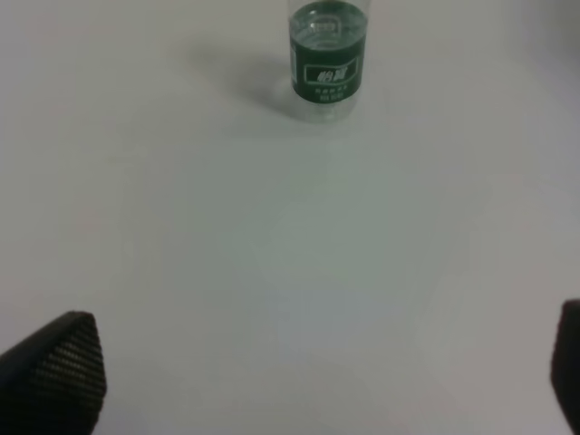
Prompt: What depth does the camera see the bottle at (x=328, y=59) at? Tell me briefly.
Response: Around 41.1 centimeters.

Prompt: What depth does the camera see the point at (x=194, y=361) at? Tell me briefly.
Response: Around 33.9 centimeters.

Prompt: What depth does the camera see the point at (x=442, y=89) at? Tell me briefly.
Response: Around 49.4 centimeters.

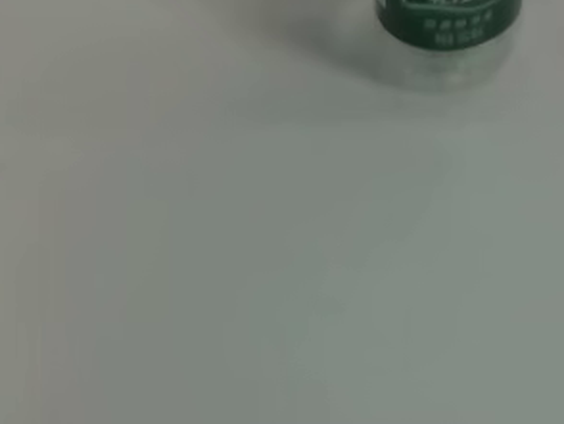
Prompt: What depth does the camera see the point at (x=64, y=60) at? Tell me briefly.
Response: Around 49.8 centimeters.

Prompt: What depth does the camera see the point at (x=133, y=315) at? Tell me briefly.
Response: Around 40.7 centimeters.

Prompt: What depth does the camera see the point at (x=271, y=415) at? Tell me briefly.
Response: Around 37.6 centimeters.

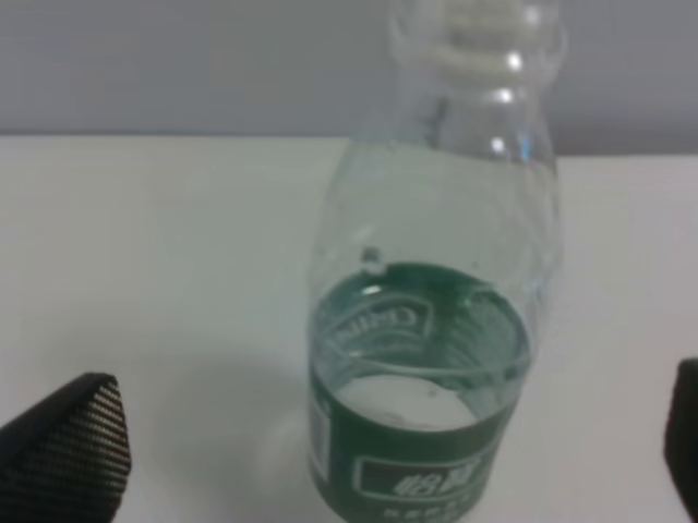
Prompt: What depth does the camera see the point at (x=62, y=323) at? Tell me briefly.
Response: Around 24.2 centimeters.

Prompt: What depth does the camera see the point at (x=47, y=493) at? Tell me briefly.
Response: Around 9.8 centimeters.

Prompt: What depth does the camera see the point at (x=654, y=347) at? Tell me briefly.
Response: Around 27.8 centimeters.

